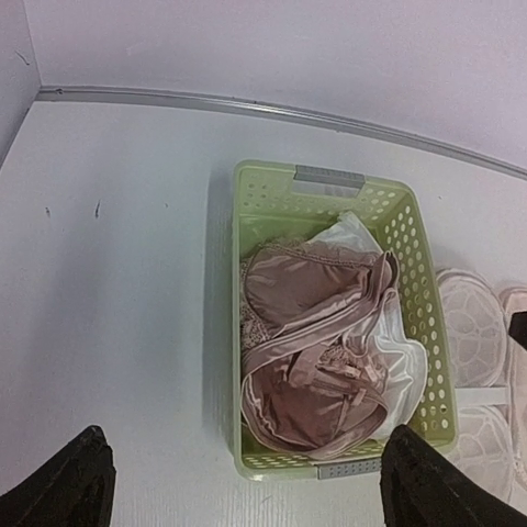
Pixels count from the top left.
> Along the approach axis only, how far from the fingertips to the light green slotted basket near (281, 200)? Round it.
0.34 metres forward.
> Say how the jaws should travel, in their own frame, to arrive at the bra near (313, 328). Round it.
You'd move 0.05 metres right, 0.09 metres down and 0.18 metres forward.
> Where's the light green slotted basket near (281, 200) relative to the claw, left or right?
The answer is right.
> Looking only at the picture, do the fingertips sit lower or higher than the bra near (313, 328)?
The fingertips are lower in the picture.
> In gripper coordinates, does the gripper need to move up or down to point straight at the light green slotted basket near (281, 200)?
It's down in the gripper's frame.
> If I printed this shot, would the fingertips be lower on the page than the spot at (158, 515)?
No.
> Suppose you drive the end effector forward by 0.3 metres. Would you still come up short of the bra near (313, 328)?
No
